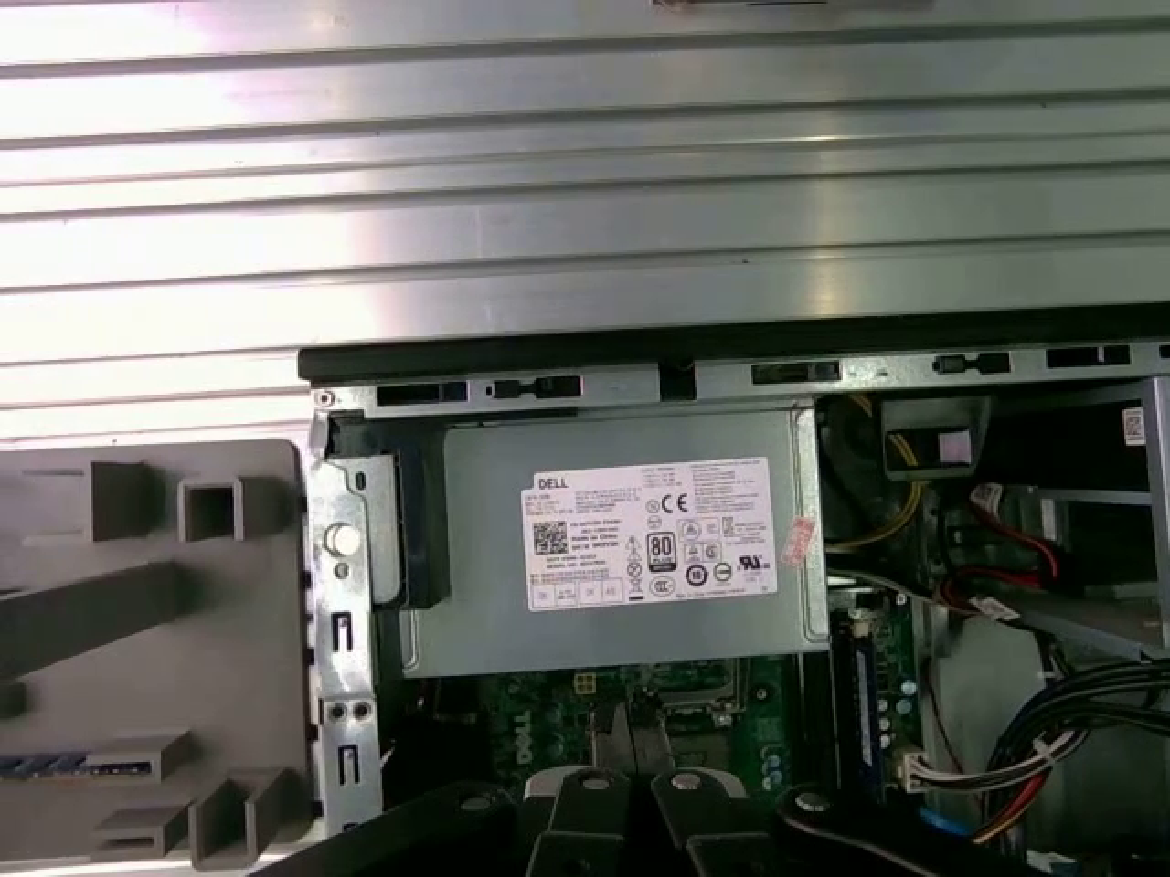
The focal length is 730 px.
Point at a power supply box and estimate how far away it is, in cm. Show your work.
Location: (620, 547)
Opposite edges: (450, 551), (815, 528)
Apparent size = √((815 − 450)² + (551 − 528)²) = 366 px
Real size ≈ 11.4 cm
Distance from the camera = focal length × real size ÷ apparent size = 730 × 11.4 ÷ 366 = 22.7 cm
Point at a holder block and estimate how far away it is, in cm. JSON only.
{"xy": [148, 623], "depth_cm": 34.9}
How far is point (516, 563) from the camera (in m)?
0.223
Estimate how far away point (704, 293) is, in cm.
38.9
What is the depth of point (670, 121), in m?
0.392
